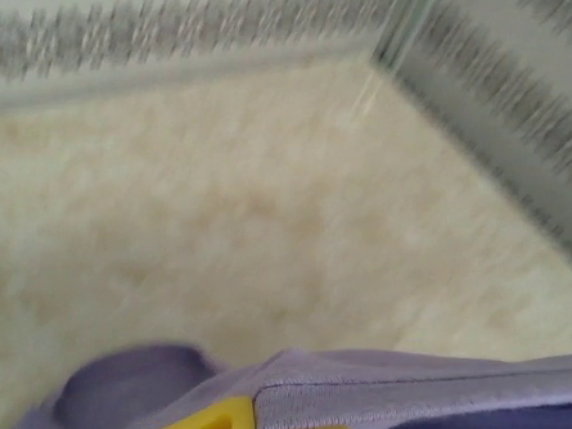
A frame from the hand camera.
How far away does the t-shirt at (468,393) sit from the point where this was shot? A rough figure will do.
9 centimeters.

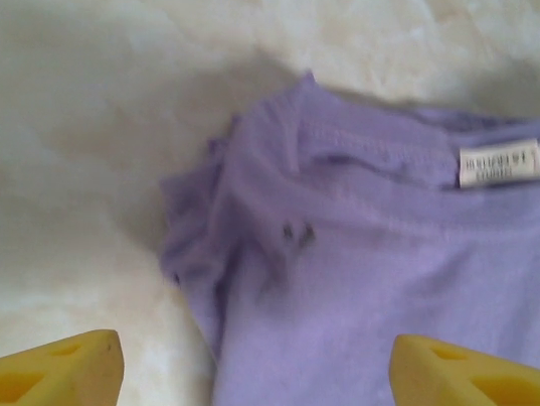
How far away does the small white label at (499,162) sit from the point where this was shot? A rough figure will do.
19 centimeters.

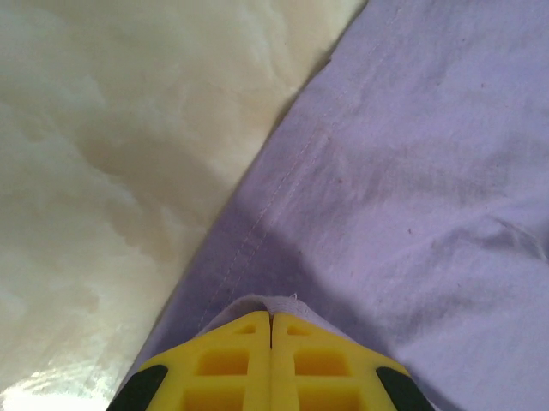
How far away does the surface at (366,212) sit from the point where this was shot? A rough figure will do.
16 centimeters.

